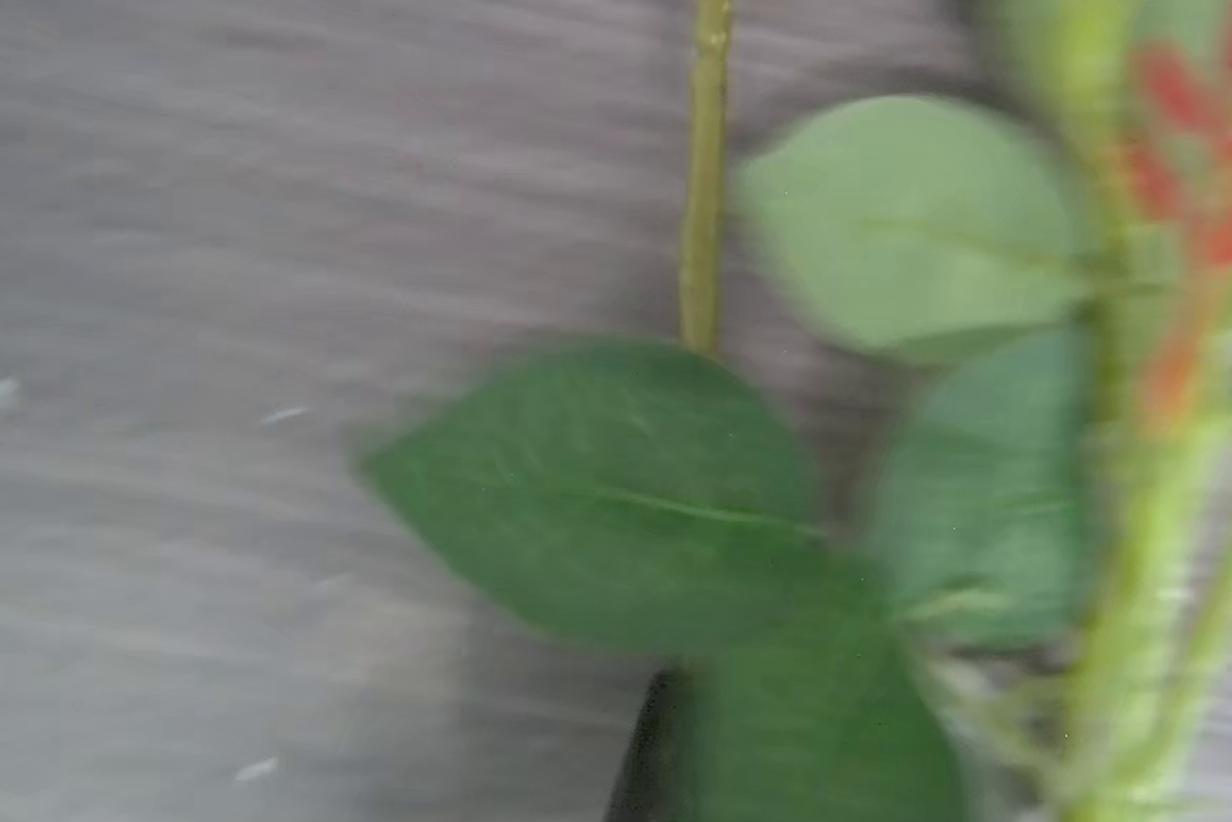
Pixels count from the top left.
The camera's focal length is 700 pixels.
Input: I'm about to grab the green leaf at column 907, row 203. How wide is it in centimetres?
Output: About 3.6 cm.
Input: What's the camera's distance to the green leaf at column 907, row 203 in centimetres?
Output: About 8.7 cm.
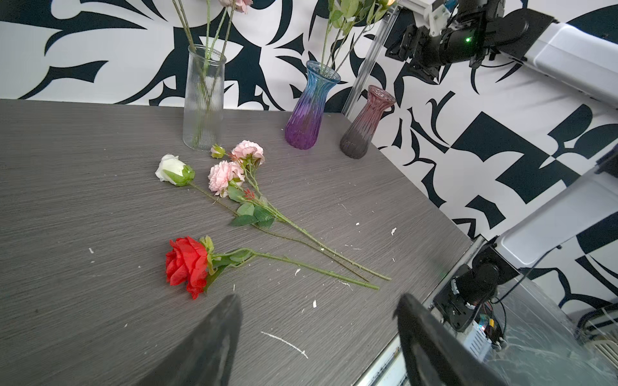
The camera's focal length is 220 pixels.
Input: I'm about to grab the white rose at column 174, row 172. How wide is it in centimetres?
Output: About 4.3 cm.
Input: What's the camera's distance to the white rose at column 174, row 172 in centimetres?
Output: About 41.0 cm.
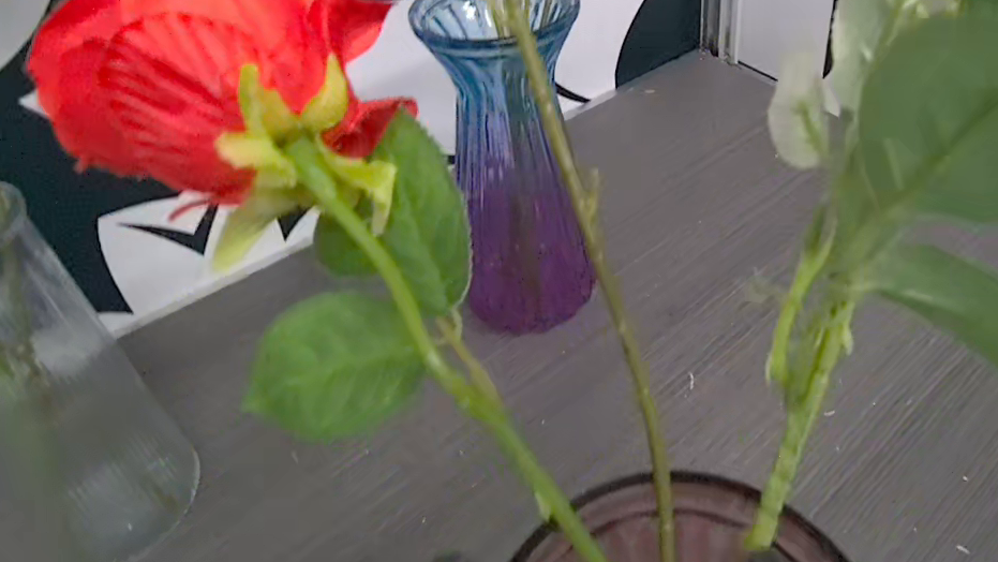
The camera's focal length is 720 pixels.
Input: What's the camera's distance to the blue-to-purple ribbed vase in centimetres?
Output: About 49.5 cm.
